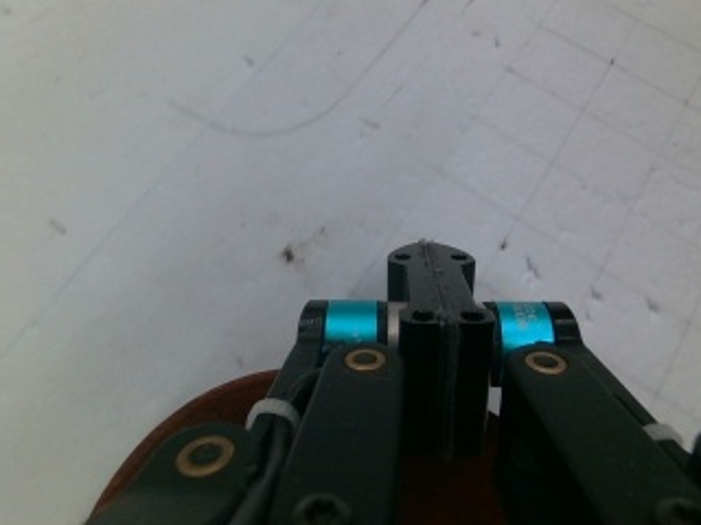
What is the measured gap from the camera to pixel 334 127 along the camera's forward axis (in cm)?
12.6

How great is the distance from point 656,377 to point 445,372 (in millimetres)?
64

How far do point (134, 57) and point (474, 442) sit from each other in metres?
0.13

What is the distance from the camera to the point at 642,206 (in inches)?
4.63

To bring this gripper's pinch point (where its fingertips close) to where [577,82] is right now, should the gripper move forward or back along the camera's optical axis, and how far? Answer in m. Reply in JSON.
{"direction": "forward", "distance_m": 0.018}

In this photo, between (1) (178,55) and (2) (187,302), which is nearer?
(2) (187,302)

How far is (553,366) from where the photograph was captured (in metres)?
0.07

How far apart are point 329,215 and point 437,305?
50 millimetres

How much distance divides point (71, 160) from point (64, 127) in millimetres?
10

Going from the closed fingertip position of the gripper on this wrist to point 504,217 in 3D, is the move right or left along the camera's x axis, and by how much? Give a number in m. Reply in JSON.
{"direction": "right", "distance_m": 0.021}

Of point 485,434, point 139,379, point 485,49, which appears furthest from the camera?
point 485,49

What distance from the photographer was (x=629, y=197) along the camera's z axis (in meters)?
0.12

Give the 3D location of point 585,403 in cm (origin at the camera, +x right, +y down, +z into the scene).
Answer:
(3.1, 1.8, 6.0)

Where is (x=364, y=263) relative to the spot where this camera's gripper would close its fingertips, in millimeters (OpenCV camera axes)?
(-14, -6, 3)

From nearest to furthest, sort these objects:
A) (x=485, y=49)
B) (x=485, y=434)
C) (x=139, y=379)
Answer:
1. (x=485, y=434)
2. (x=139, y=379)
3. (x=485, y=49)

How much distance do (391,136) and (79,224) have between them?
0.264 ft

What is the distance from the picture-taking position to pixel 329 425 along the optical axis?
57 millimetres

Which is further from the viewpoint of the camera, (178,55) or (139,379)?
(178,55)

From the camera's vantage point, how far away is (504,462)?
0.07m

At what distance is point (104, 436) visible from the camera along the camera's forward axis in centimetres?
10.4

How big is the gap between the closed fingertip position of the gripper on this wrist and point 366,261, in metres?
0.01

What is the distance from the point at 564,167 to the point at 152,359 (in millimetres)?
111

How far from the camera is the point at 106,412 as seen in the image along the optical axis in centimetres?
10.5

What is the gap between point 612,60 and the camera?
0.432ft

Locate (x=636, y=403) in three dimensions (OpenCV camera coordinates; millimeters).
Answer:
(39, 20, 63)

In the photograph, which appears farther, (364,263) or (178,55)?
(178,55)

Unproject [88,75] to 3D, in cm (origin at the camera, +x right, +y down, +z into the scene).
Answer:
(-7.1, -5.1, 13.3)
